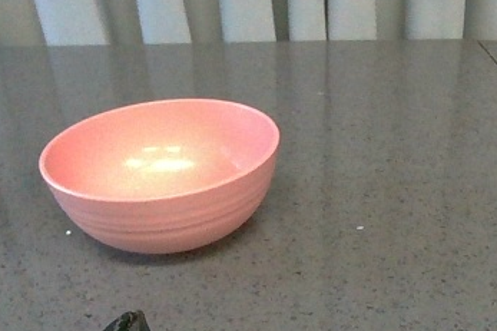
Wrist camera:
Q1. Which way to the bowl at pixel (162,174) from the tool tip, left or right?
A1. Left

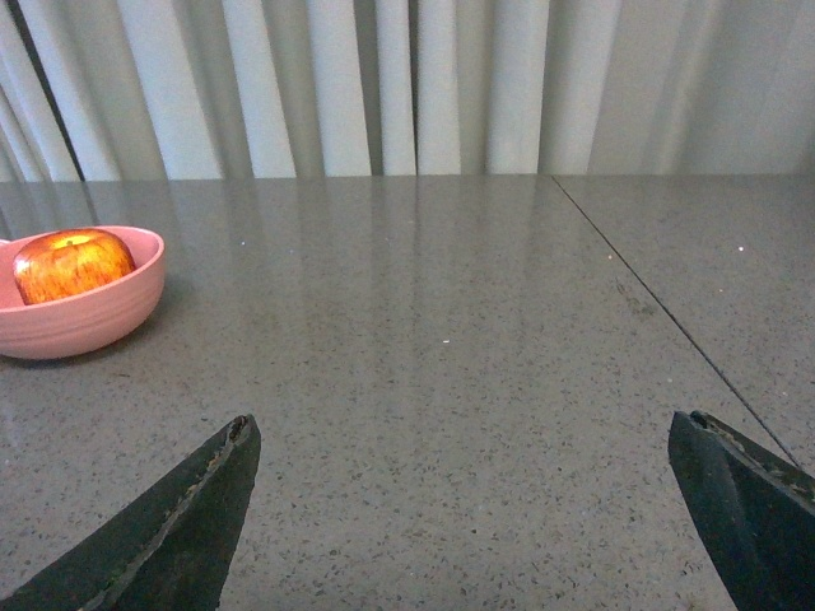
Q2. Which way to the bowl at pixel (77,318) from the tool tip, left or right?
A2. Left

